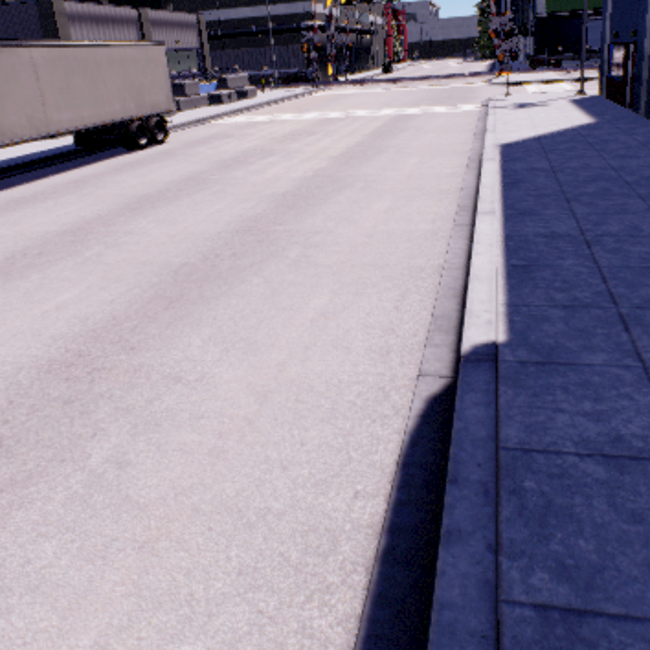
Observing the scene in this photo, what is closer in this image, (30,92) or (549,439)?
(549,439)

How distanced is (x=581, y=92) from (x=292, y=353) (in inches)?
1100

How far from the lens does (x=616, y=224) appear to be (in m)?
8.55

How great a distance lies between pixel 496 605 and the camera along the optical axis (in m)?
3.18

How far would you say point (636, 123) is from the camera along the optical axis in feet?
57.5

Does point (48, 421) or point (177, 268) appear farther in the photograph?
point (177, 268)

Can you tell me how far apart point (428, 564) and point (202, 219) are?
9.63m

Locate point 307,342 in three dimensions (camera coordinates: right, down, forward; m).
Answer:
(-0.17, 0.15, 6.65)

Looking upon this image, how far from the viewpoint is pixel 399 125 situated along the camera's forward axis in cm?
2384

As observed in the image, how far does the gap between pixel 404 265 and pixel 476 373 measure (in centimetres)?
367

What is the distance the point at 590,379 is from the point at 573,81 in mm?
41790

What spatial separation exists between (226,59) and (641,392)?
64143 millimetres

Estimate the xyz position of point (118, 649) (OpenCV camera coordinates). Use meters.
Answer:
(-1.11, 1.74, 3.58)

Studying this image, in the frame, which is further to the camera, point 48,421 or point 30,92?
point 30,92

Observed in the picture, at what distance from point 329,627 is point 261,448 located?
1731 mm

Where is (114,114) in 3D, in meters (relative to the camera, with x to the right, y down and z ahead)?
(-7.48, -7.63, 20.76)

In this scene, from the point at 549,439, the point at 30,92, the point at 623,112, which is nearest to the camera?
the point at 549,439

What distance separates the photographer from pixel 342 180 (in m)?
14.5

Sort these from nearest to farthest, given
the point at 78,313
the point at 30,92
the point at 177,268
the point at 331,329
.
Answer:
1. the point at 331,329
2. the point at 78,313
3. the point at 177,268
4. the point at 30,92

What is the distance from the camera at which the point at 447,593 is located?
3259 mm

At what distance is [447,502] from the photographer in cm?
384

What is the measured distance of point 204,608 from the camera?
3735 mm

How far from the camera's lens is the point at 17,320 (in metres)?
8.05
